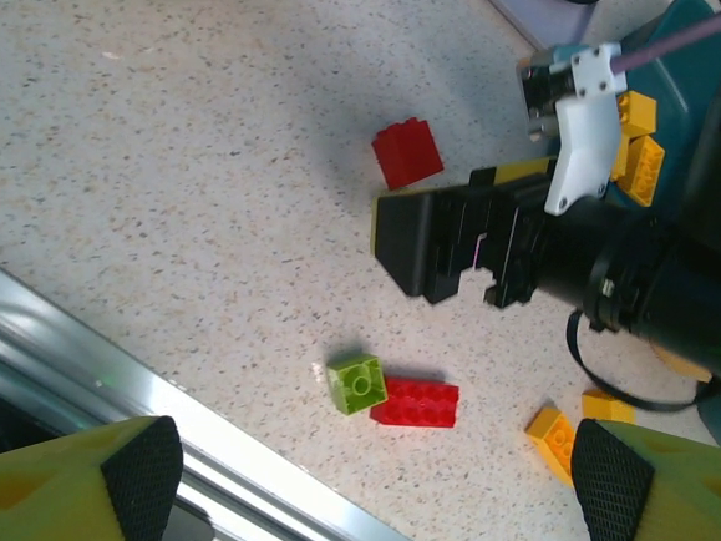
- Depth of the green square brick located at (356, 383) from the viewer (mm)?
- 335 millimetres
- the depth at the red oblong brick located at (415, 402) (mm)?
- 348 millimetres
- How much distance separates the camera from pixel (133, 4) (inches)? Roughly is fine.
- 11 inches
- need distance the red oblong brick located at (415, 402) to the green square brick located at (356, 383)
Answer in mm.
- 47 millimetres
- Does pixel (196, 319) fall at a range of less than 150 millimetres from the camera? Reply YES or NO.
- NO
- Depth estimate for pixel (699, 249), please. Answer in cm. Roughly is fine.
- 20 centimetres
